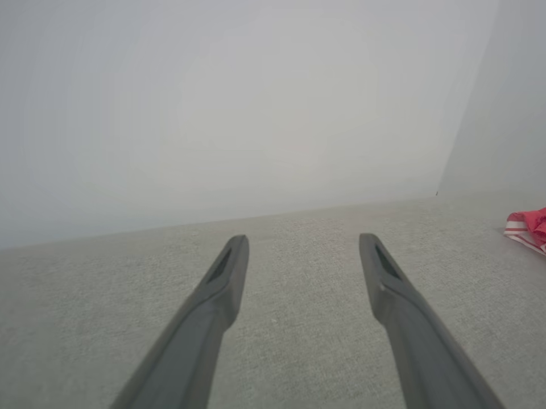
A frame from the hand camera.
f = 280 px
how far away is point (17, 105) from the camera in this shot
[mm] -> Approximately 386 mm.
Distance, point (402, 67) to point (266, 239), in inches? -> approx 17.1 in
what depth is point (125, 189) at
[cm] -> 47.5 cm, roughly.
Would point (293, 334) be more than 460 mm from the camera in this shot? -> no
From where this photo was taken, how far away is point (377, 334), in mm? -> About 206 mm.
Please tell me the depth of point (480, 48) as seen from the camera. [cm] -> About 52.4 cm from the camera.
